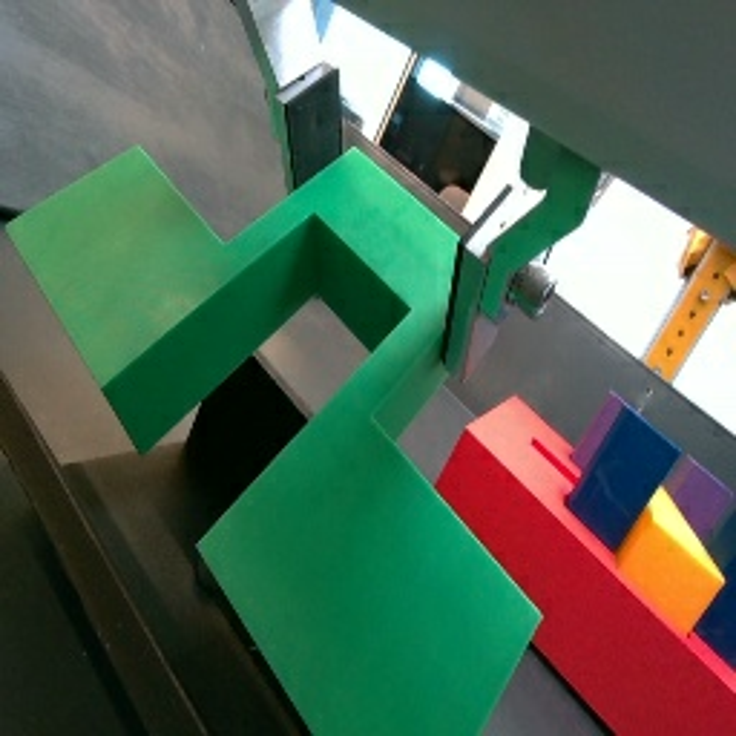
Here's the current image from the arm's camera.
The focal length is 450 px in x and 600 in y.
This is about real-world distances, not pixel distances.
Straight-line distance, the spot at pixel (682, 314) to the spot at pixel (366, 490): 0.561 m.
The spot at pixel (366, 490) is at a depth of 0.105 m.
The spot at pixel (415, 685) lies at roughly 0.088 m from the camera.
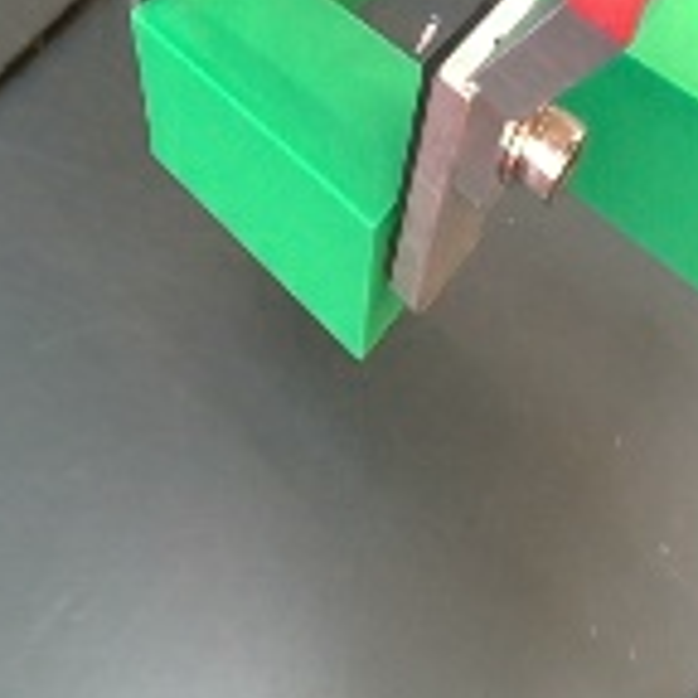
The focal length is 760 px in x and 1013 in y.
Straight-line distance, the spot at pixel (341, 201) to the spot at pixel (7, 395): 0.157 m.
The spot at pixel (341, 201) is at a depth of 0.131 m.
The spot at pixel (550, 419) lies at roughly 0.240 m from the camera.
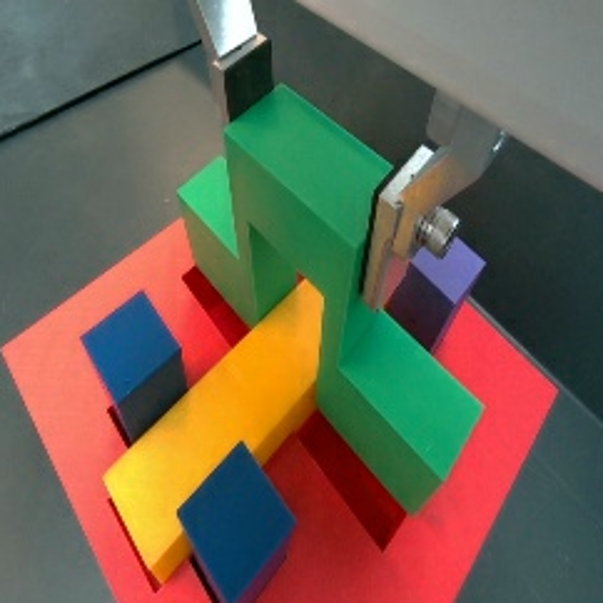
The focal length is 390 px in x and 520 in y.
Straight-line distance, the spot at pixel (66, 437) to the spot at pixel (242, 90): 0.156 m.
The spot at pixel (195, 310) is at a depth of 0.232 m.
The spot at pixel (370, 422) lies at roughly 0.160 m from the camera.
